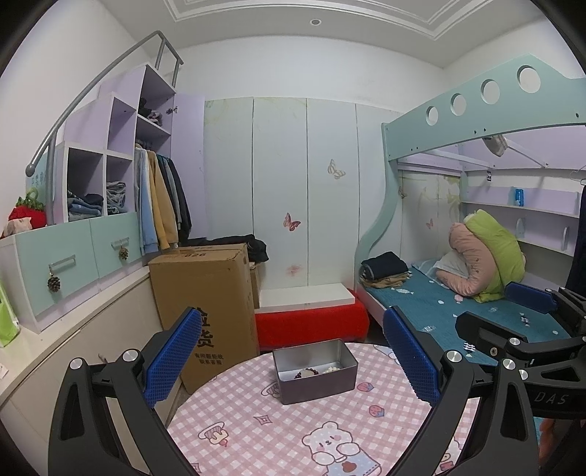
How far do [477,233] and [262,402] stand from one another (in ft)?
5.323

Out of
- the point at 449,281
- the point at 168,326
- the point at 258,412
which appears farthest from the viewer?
the point at 449,281

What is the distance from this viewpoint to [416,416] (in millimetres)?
263

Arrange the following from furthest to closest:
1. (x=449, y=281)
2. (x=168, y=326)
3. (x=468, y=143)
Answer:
1. (x=468, y=143)
2. (x=449, y=281)
3. (x=168, y=326)

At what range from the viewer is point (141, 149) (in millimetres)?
958

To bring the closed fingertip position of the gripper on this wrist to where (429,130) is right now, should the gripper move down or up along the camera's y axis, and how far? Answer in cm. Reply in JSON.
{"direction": "up", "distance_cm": 70.7}

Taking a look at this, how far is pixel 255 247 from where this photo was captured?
140.4 centimetres

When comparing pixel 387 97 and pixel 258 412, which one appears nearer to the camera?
pixel 258 412

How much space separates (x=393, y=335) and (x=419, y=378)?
3.1 centimetres

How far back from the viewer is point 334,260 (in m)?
1.763

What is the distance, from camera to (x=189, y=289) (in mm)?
924

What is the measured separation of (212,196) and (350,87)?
1436 mm

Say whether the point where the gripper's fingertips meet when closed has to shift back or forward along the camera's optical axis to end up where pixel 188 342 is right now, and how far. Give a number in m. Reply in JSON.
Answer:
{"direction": "back", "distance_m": 0.036}

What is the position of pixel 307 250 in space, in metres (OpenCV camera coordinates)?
(0.102, 0.039, 1.726)

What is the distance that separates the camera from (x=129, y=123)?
0.856 meters

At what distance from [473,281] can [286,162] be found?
1.559 metres

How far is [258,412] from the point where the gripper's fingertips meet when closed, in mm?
329

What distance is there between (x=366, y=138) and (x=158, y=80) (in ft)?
5.290

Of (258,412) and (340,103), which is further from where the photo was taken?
(340,103)

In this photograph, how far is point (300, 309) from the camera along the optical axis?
144.8 cm

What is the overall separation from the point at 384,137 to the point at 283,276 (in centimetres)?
139.4

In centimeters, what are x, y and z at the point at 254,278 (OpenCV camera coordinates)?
(-24.5, 20.4, 138.1)

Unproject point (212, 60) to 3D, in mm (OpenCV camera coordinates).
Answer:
(-680, -1543, 1330)

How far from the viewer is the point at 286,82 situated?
4.780 feet

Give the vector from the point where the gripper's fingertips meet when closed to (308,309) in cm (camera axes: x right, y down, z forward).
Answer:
(9.1, 38.6, 131.7)

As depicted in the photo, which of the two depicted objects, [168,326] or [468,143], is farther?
[468,143]

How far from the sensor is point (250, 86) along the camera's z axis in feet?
4.693
